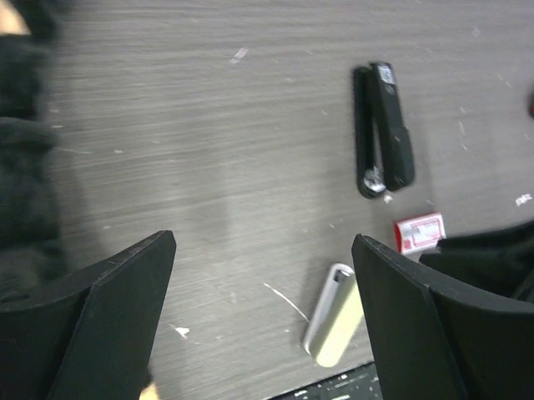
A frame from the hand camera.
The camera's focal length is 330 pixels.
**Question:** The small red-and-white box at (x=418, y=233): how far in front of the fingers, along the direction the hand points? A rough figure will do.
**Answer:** 15 cm

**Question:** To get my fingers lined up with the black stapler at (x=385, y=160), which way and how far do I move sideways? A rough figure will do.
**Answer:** Right by 13 cm

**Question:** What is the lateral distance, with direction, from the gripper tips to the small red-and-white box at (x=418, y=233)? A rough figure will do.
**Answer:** Right by 19 cm

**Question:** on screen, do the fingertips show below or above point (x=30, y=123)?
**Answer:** Below

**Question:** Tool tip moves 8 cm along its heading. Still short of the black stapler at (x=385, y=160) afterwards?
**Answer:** Yes

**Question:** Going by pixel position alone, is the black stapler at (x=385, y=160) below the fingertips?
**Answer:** No

